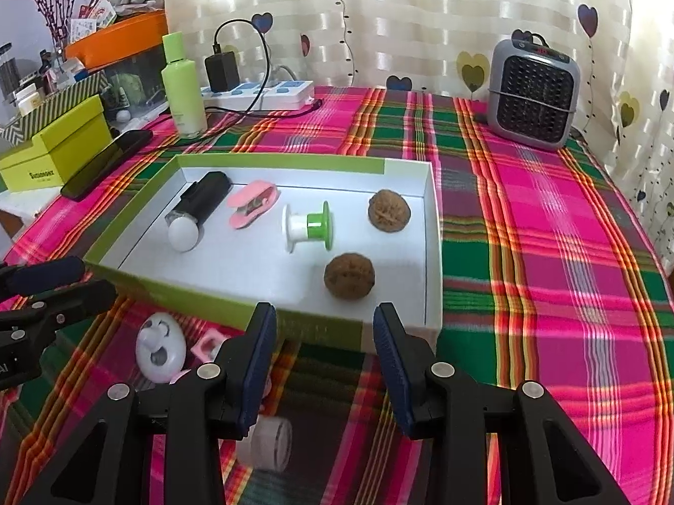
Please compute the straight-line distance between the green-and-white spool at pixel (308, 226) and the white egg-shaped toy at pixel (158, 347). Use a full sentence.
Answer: A string stretched from the green-and-white spool at pixel (308, 226) to the white egg-shaped toy at pixel (158, 347) would measure 12.2 cm.
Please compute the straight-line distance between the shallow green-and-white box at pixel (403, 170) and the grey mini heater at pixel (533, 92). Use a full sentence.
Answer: A string stretched from the shallow green-and-white box at pixel (403, 170) to the grey mini heater at pixel (533, 92) would measure 22.3 cm.
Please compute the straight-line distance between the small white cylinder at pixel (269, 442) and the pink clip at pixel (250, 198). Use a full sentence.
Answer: A string stretched from the small white cylinder at pixel (269, 442) to the pink clip at pixel (250, 198) would measure 17.3 cm.
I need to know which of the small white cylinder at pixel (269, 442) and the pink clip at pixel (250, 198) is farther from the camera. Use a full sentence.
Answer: Of the small white cylinder at pixel (269, 442) and the pink clip at pixel (250, 198), the camera is farther from the pink clip.
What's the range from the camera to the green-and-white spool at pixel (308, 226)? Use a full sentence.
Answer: In camera coordinates, the green-and-white spool at pixel (308, 226) has a depth of 20.6 cm.
